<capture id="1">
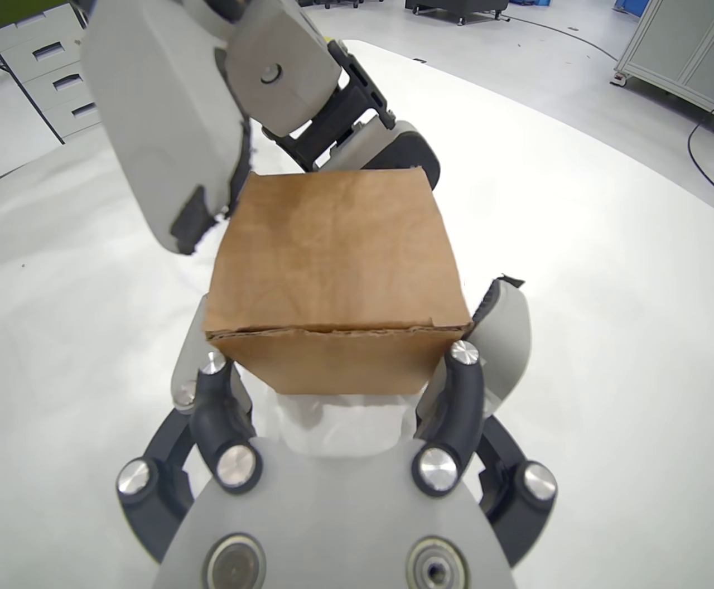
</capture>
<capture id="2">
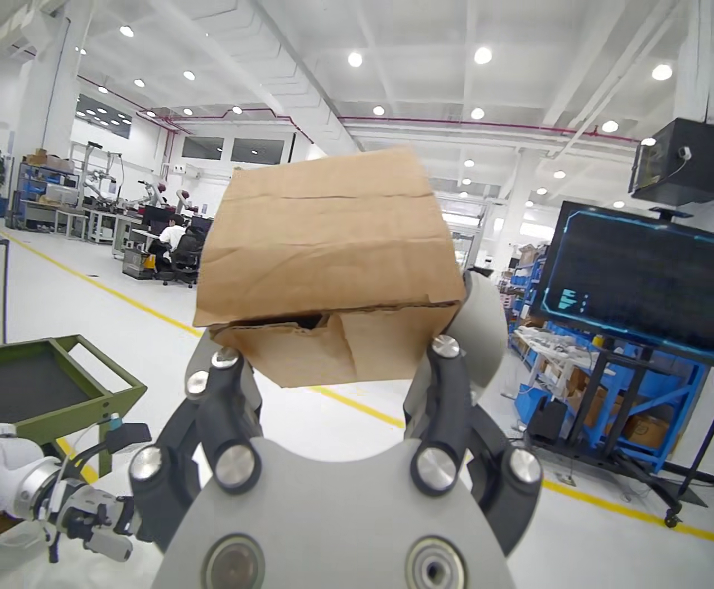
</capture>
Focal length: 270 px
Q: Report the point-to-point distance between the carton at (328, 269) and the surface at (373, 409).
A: ~234.6 cm
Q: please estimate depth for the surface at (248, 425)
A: About 7.7 cm from the camera.
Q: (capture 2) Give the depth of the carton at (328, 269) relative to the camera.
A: Depth: 8.2 cm.
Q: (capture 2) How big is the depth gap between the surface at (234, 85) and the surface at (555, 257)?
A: The surface at (234, 85) is farther by 311.6 cm.
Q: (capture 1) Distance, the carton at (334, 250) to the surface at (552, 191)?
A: I get 24.5 cm.
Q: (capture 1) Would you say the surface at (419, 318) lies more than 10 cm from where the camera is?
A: No.
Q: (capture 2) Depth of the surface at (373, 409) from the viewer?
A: That's 219.4 cm.
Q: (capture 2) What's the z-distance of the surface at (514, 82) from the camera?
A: Looks like 351.4 cm.
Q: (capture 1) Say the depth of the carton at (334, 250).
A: It's roughly 9.0 cm from the lens.
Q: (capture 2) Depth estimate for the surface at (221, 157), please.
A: The camera is 689.3 cm from the surface at (221, 157).
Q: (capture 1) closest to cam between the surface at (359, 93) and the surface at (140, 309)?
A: The surface at (359, 93) is nearer.
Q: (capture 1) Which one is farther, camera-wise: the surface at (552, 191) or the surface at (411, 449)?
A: Farther: the surface at (552, 191)
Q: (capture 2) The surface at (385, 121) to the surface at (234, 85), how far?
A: 298.4 cm or so.
